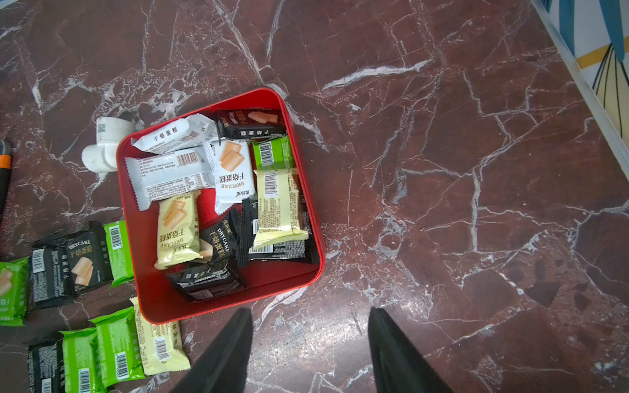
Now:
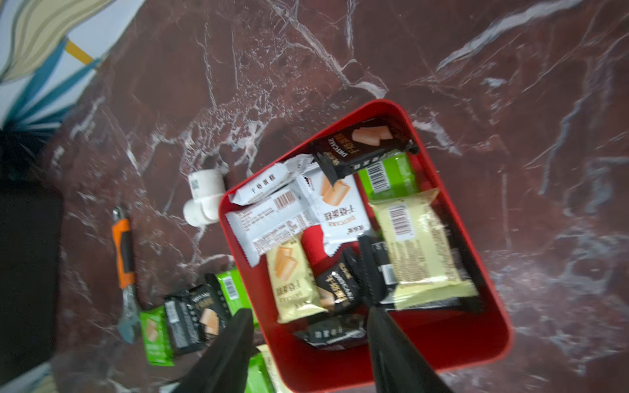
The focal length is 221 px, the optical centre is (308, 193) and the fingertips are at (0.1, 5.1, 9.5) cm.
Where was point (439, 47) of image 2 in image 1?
[326, 75]
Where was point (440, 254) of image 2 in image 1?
[291, 209]
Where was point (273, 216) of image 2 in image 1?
[172, 170]
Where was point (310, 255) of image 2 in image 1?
[202, 212]
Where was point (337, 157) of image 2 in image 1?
[228, 122]
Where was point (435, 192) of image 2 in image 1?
[297, 166]
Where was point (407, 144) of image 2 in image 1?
[286, 130]
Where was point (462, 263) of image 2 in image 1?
[307, 222]
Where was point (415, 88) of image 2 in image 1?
[307, 98]
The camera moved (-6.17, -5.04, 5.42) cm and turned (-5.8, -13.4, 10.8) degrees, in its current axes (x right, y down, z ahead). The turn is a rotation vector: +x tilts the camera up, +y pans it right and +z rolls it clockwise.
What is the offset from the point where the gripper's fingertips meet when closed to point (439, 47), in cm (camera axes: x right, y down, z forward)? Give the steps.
Match in image 1: (326, 75)
Lens distortion: small
With the camera's turn undone = (326, 75) rotated by (5.8, 13.4, -10.8) degrees = (355, 33)
Parallax in x = 355 - 439 = -84 px
Pixels from centre = 355 - 308 = 47 px
Depth = (focal length * move right - pixels from centre * move ahead) / parallax = (221 * (-6.17) - 47 * 5.42) / (-84) = (-1363.57 - 254.74) / (-84) = -1618.31 / (-84) = 19.3 cm
Right of the camera: about 11.4 cm
Down from the camera: about -11.8 cm
Offset = (right, down, depth) - fingertips = (11.4, -11.8, 19.3) - (0.1, 5.1, 9.5) = (11.3, -16.9, 9.8) cm
Would closing now pinch that exact spot? no
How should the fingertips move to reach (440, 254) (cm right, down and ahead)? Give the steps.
Match in image 1: (291, 209)
Lens distortion: small
With the camera's turn undone = (291, 209) rotated by (5.8, 13.4, -10.8) degrees = (344, 185)
Parallax in x = 344 - 440 = -96 px
Pixels from centre = 344 - 308 = 36 px
Depth = (focal length * move right - pixels from centre * move ahead) / parallax = (221 * (-6.17) - 36 * 5.42) / (-96) = (-1363.57 - 195.12) / (-96) = -1558.69 / (-96) = 16.2 cm
Right of the camera: about 9.7 cm
Down from the camera: about 4.2 cm
Offset = (right, down, depth) - fingertips = (9.7, 4.2, 16.2) - (0.1, 5.1, 9.5) = (9.6, -0.9, 6.7) cm
Would closing now pinch that exact spot? no
